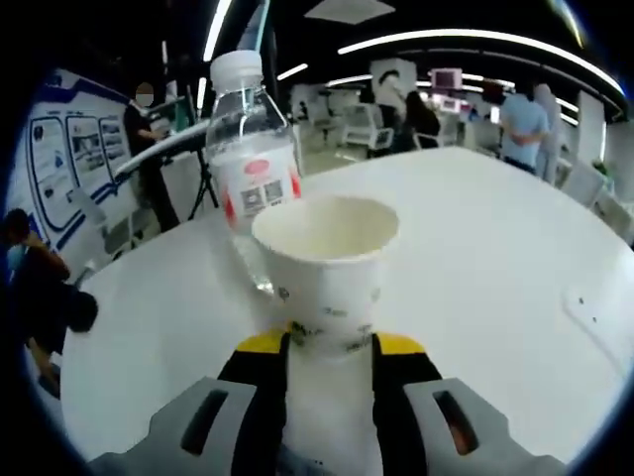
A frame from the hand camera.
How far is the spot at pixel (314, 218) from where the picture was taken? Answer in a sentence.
The spot at pixel (314, 218) appears at a camera distance of 11.8cm.
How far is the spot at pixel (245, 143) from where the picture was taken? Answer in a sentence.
The spot at pixel (245, 143) appears at a camera distance of 10.2cm.
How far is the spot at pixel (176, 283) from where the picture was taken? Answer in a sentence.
The spot at pixel (176, 283) appears at a camera distance of 18.4cm.
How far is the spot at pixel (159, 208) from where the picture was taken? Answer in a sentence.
The spot at pixel (159, 208) appears at a camera distance of 145.4cm.
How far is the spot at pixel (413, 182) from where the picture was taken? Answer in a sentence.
The spot at pixel (413, 182) appears at a camera distance of 34.3cm.
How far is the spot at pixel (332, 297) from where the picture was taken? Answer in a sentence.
The spot at pixel (332, 297) appears at a camera distance of 7.5cm.
